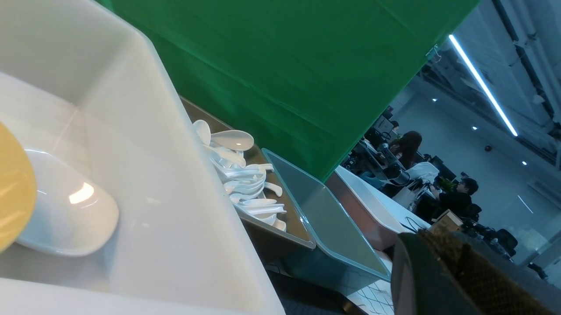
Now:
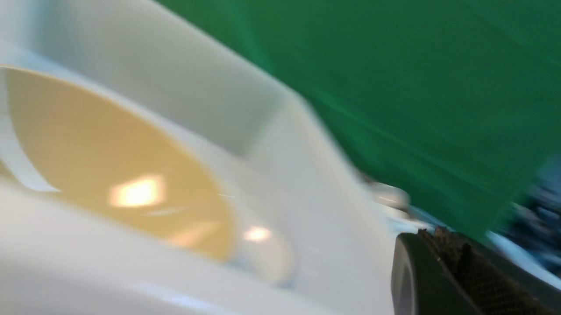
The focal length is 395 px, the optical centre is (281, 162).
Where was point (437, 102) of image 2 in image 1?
[283, 48]
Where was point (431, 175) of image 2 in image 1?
[280, 118]
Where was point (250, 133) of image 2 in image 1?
[83, 77]
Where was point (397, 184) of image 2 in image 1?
[248, 129]
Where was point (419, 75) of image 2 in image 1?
[265, 20]
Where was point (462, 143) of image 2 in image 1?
[306, 88]
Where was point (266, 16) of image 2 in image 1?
out of view
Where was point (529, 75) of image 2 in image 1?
[362, 25]
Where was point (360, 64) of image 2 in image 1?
[205, 4]
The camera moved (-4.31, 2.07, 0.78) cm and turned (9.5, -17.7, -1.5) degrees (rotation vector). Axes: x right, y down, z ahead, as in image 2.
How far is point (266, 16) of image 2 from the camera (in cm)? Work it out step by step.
Same point in image 1: out of view, so can't triangulate
Depth by eye ≈ 61.2 cm
